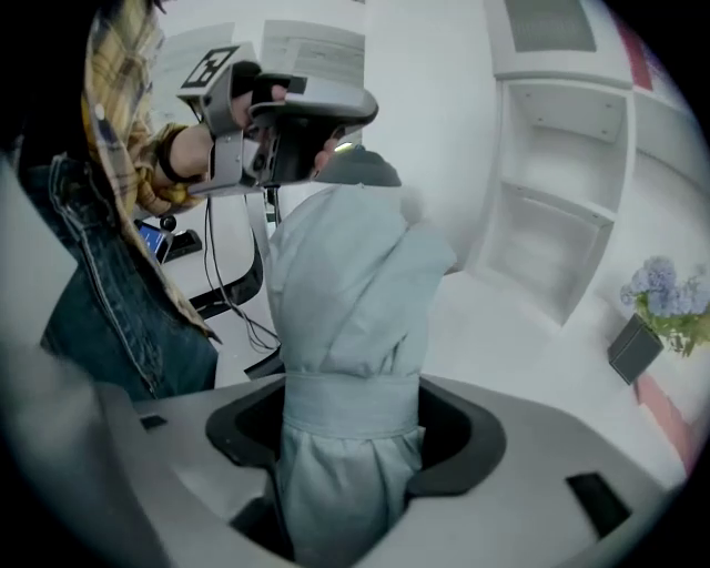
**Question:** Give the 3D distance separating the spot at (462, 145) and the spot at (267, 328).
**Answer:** approximately 40.8 inches

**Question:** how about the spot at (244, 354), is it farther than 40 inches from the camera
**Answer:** no

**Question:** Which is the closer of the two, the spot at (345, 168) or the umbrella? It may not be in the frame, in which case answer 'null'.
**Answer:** the umbrella

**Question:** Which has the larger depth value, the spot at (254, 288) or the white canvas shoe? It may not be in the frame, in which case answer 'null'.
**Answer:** null

